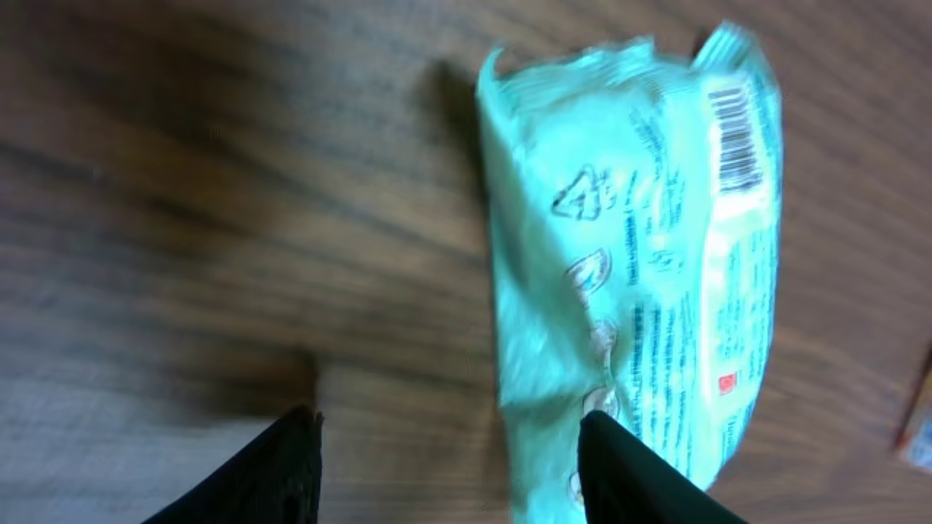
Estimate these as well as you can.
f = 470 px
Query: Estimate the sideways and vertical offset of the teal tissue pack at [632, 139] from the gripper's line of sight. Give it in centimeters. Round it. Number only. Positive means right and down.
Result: [+3, -5]
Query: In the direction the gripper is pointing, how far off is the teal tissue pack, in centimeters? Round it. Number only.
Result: 2
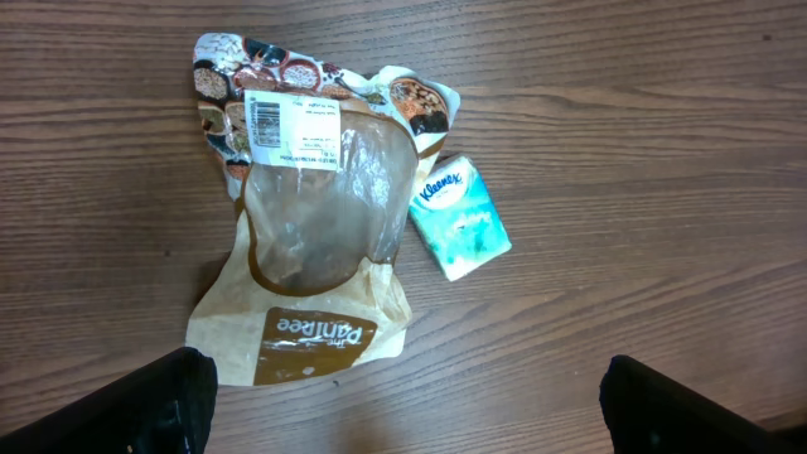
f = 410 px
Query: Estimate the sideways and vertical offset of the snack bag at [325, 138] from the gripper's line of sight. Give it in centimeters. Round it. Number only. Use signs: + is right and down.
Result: [-4, -2]
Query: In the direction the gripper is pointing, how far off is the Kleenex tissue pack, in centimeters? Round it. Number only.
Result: 18
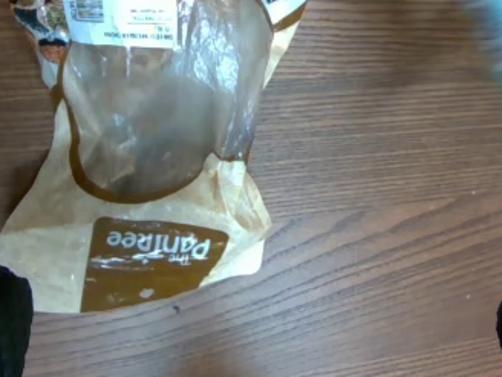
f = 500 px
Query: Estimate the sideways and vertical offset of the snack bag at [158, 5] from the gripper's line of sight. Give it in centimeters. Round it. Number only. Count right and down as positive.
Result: [-4, -2]
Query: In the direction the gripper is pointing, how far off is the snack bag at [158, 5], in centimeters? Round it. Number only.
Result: 15
